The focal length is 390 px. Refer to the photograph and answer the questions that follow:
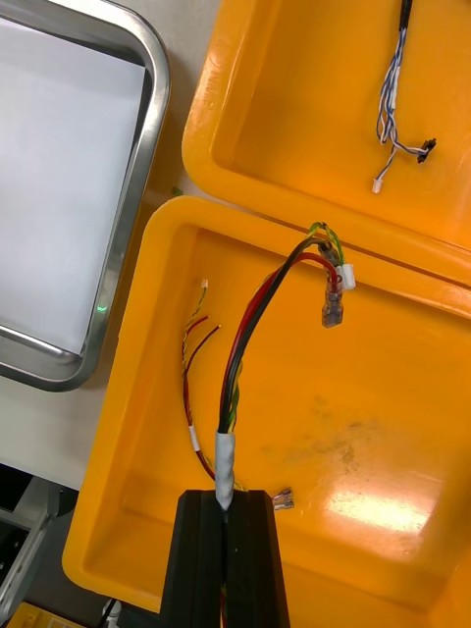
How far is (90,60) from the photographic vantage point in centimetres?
24.8

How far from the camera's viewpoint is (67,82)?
0.254 meters

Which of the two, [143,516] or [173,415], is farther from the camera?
[143,516]

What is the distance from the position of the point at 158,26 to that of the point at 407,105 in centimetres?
16.5

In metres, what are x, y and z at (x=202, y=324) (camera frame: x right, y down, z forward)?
(-0.018, 0.008, 0.294)

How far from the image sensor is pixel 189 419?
31.4cm

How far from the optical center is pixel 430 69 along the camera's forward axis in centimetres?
23.3

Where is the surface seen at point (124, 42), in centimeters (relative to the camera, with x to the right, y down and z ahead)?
(-6.2, -16.4, 23.1)

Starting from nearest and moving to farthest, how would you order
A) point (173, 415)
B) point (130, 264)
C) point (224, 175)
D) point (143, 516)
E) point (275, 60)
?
point (224, 175)
point (275, 60)
point (130, 264)
point (173, 415)
point (143, 516)

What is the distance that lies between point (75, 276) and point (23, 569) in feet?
1.723

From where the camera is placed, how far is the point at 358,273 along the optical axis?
0.210 m

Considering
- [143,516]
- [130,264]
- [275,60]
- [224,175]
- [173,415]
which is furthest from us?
[143,516]

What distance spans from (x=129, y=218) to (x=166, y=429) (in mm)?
175

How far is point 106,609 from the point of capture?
1.401 metres

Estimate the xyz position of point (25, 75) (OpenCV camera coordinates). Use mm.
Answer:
(-134, -159, 255)

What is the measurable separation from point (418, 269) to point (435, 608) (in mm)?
331

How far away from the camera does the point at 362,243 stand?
20.6 cm

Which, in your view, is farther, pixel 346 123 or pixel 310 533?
pixel 310 533

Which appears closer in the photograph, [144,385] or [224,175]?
[224,175]

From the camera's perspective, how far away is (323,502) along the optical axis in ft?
1.078

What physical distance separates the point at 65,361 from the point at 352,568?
31.2cm

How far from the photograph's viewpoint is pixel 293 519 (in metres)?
0.336

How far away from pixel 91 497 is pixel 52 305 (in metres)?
0.144
